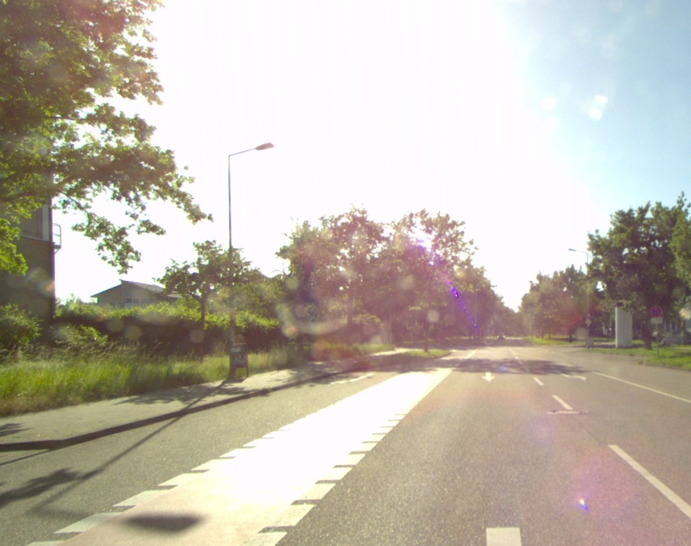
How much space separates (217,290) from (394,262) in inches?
668

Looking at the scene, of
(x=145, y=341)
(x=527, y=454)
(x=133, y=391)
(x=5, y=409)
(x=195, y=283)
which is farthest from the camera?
(x=145, y=341)

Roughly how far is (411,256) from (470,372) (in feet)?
62.7

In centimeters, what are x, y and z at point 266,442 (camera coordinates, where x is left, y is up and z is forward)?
(119, -279, 928)

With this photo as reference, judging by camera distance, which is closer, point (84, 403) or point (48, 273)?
point (84, 403)

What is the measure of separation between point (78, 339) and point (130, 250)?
8.81 meters

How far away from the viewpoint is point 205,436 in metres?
10.4

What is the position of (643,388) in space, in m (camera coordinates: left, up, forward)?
(-8.69, -3.31, 14.17)

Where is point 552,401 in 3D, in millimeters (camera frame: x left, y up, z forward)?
(-4885, -2982, 11909)

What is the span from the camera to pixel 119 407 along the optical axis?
14.6m

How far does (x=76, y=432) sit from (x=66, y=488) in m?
3.93

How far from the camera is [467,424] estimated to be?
946 cm

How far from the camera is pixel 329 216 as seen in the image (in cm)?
4880

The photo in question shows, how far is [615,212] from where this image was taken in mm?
36483

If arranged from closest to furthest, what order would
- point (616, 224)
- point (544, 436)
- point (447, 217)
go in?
point (544, 436) < point (616, 224) < point (447, 217)

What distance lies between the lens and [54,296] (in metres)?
29.8

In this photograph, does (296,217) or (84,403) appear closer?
(84,403)

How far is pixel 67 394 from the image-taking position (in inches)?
576

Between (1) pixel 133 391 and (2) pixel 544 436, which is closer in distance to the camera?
(2) pixel 544 436

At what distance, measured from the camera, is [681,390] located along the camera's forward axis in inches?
534

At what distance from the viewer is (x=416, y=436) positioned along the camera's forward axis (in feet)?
29.0

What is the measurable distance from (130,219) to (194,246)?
29.5ft

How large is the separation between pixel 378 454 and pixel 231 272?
15171 mm
